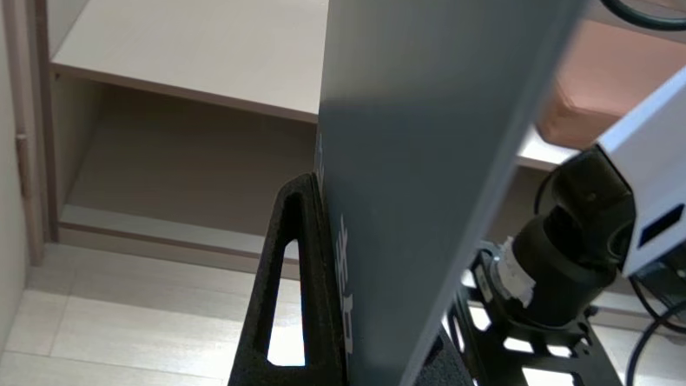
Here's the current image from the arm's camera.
> Now find how far the spot at pixel [23, 328] is from the spot at pixel [1, 211]. I need it in centimetres. A rough figure will do.
~24 centimetres
> depth from camera for the spot at pixel [26, 333]
I need it in centimetres. A rough figure will do.
~87 centimetres
> depth of the spot at pixel [32, 208]
I need it in centimetres. A rough figure will do.
~87 centimetres
> How far does the spot at pixel [40, 304] lie from the point of view of this shot, in centimetres? A rough figure will do.
~91 centimetres
> The spot at pixel [23, 328] farther than the spot at pixel [1, 110] by, in centimetres? A rough figure will do.
~18 centimetres
> What distance is the spot at pixel [31, 349] from the camera at, in centimetres? A rough figure will do.
~86 centimetres
> Range to the spot at pixel [1, 211], in centimetres? A rough figure will do.
~75 centimetres
